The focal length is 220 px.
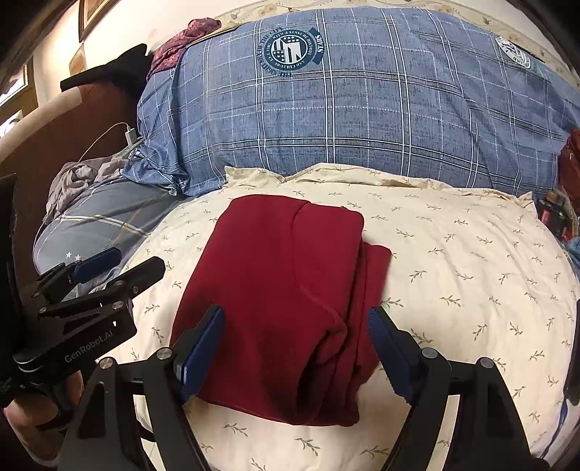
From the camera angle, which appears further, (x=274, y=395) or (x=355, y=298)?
(x=355, y=298)

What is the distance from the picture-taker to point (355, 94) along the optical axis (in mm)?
349

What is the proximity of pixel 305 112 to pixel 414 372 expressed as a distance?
0.46m

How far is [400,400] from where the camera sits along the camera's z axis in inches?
5.45

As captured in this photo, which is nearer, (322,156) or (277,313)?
(277,313)

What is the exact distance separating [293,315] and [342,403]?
9.1cm

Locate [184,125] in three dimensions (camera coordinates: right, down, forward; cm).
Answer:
(-29.3, -32.8, 48.2)

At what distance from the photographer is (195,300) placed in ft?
0.69

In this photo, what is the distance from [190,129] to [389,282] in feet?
1.87

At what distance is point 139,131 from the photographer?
0.52 meters

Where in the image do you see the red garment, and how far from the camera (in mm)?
(283, 283), 219 mm

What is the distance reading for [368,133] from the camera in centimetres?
37.4

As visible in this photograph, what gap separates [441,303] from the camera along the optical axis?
0.19 metres

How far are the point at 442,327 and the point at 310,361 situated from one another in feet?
0.44

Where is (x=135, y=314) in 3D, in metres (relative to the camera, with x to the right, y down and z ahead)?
(-0.224, 0.095, 0.248)

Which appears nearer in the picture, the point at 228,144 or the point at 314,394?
the point at 314,394

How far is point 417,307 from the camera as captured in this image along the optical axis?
200 mm

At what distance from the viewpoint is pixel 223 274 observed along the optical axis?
0.741ft
